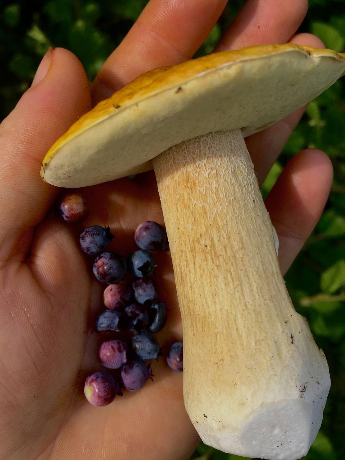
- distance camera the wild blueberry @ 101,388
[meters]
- about 0.150 m
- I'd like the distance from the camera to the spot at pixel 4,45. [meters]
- about 0.212 m
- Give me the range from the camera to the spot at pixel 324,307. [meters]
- about 0.181 m
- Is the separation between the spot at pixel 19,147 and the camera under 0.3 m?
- yep
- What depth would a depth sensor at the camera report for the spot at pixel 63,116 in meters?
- about 0.147 m
